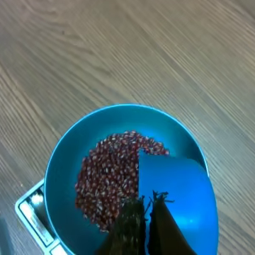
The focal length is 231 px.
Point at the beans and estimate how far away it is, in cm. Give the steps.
Position in the image: (106, 176)
Endpoints: (82, 211), (143, 135)
Apparent size = √((143 - 82)² + (211 - 135)²) = 97 px
Physical size ≈ 11.7 cm
Depth = focal length × physical size / apparent size = 231 × 11.7 / 97 = 27.9 cm
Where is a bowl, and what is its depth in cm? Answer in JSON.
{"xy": [64, 176], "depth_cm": 26.1}
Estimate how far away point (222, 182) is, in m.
0.337
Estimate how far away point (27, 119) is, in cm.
34.4
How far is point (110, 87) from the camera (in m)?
0.360
